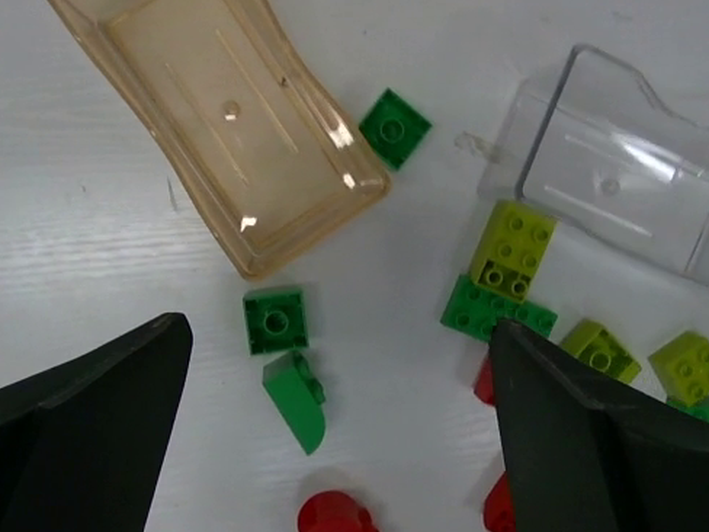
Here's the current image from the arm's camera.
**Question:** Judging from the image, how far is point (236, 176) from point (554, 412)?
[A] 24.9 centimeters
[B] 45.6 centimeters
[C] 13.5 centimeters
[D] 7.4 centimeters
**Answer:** [A] 24.9 centimeters

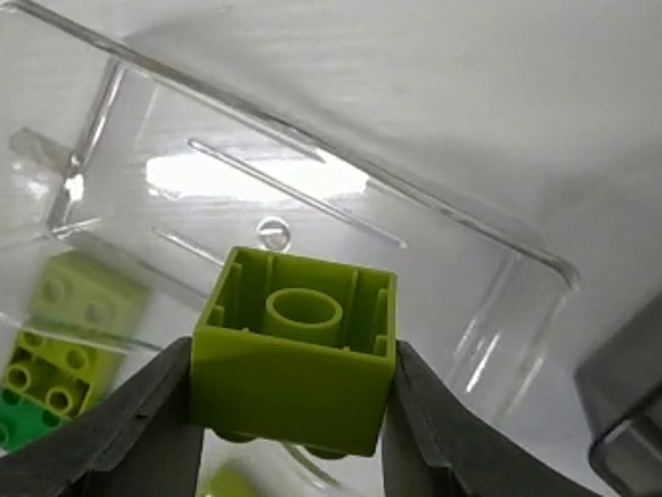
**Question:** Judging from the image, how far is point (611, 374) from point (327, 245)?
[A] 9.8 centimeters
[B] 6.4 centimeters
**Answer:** [A] 9.8 centimeters

